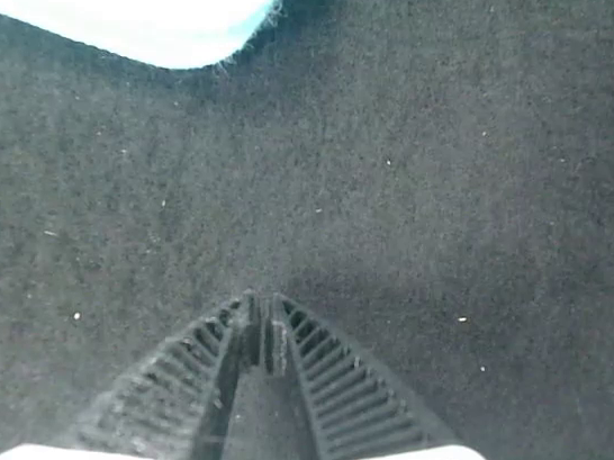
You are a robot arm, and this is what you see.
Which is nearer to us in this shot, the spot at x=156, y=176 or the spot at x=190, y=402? The spot at x=190, y=402.
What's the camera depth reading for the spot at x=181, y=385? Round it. ~9 cm.
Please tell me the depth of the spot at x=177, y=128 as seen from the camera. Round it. ~14 cm.
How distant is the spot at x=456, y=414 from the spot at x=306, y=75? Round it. ~10 cm.
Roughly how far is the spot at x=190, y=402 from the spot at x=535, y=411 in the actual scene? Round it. ~10 cm.
